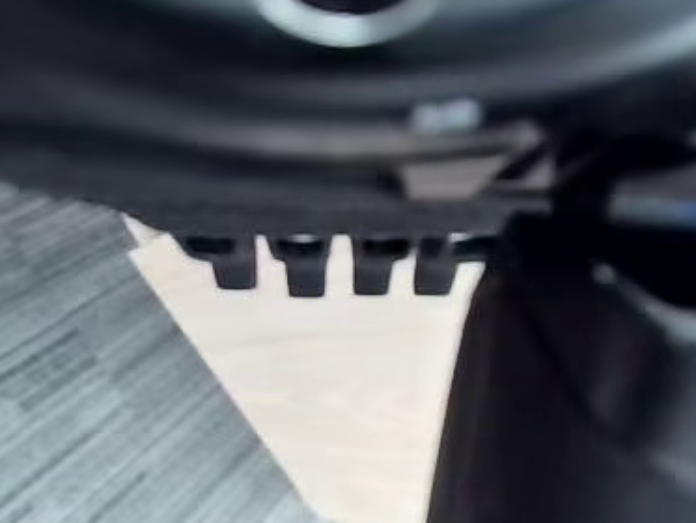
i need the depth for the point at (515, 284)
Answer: 60 mm.
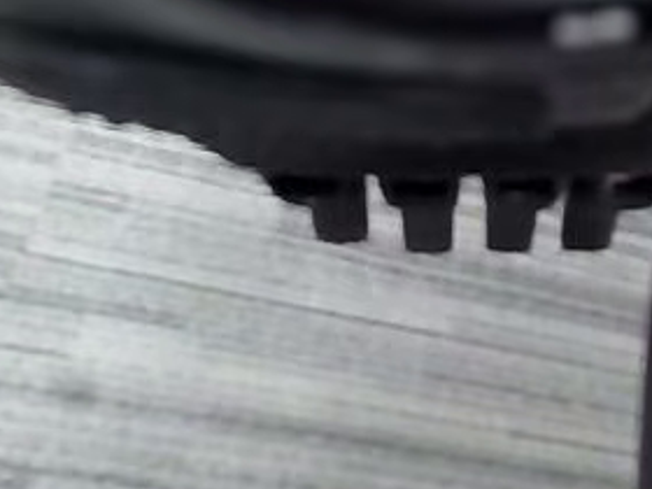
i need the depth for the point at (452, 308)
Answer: 515 mm.
